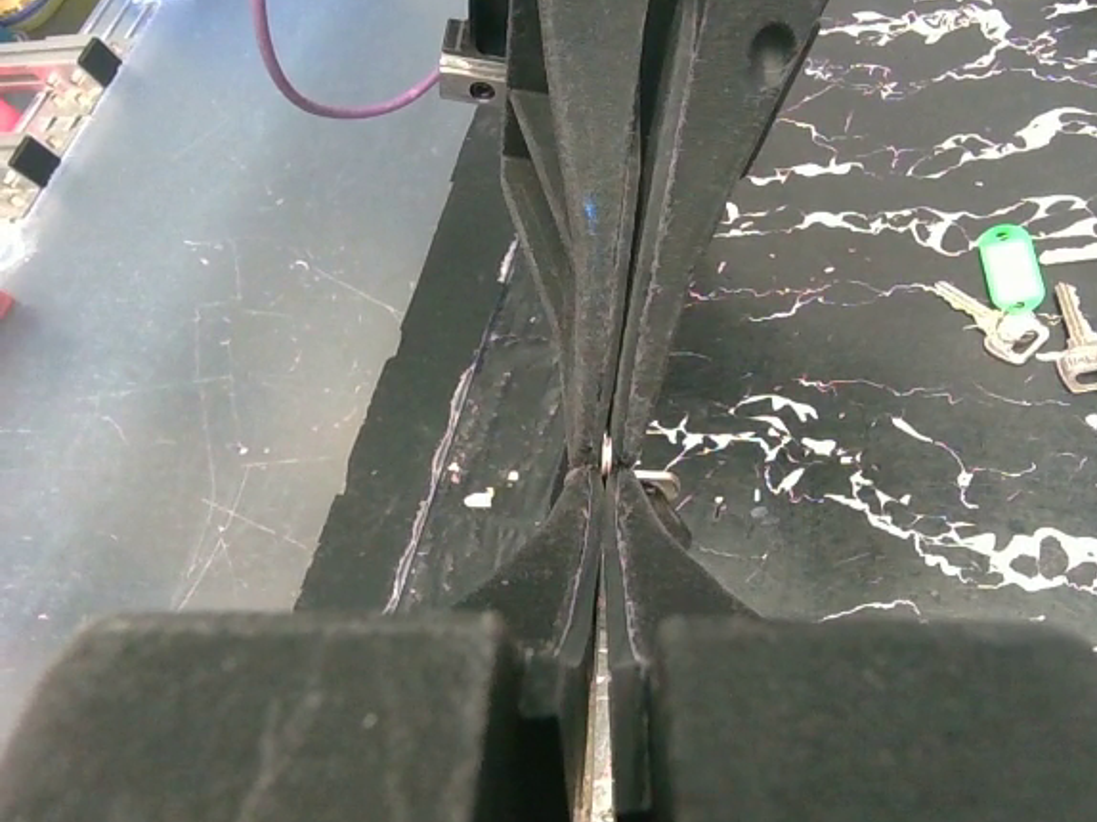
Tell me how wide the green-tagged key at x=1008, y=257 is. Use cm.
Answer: 2.2 cm.
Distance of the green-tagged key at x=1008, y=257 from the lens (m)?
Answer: 0.345 m.
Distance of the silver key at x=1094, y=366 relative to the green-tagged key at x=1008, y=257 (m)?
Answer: 0.063 m.
